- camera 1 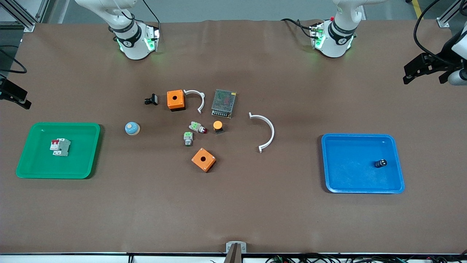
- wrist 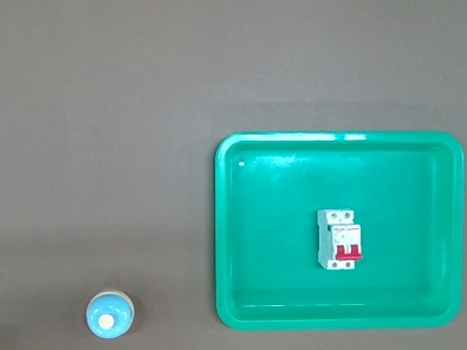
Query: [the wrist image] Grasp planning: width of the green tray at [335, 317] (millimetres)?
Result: 337 mm.
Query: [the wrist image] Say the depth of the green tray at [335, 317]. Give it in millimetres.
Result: 620 mm.
